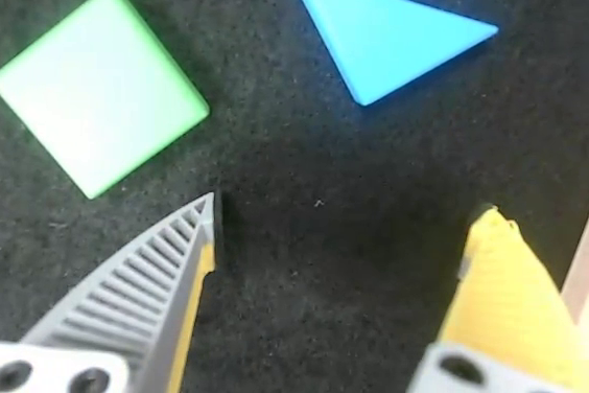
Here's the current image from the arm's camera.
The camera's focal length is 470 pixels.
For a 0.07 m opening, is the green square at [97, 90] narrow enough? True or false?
True

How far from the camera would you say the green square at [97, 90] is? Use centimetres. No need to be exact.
11 cm

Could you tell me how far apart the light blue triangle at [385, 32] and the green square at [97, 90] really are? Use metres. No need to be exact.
0.07 m

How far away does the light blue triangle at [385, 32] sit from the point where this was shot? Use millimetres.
105 mm

